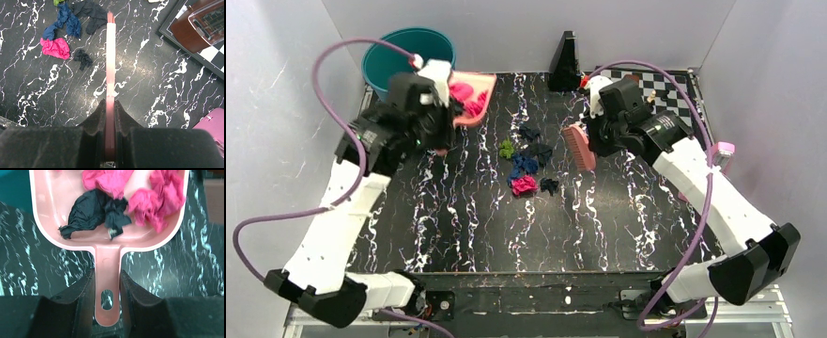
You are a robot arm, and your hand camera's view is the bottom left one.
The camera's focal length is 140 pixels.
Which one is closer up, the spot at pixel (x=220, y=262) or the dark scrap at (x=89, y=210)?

dark scrap at (x=89, y=210)

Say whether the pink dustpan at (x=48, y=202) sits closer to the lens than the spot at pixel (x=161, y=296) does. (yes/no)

Yes

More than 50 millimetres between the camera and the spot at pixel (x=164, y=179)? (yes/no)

Yes

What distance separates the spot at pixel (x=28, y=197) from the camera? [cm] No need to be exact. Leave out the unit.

28

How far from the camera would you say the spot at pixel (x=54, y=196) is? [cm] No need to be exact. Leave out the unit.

14

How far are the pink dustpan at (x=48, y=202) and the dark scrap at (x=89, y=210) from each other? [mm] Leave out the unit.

41

